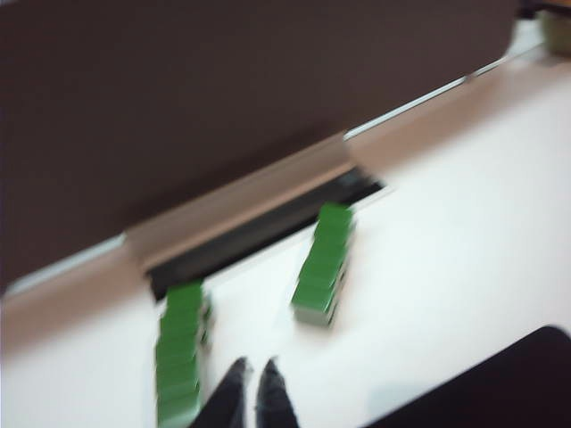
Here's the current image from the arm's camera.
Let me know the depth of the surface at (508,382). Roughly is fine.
39 cm
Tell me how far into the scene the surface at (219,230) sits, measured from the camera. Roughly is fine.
61 cm
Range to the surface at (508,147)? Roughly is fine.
64 cm
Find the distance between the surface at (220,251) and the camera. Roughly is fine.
58 cm
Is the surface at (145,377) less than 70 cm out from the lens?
yes
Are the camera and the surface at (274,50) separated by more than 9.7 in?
yes
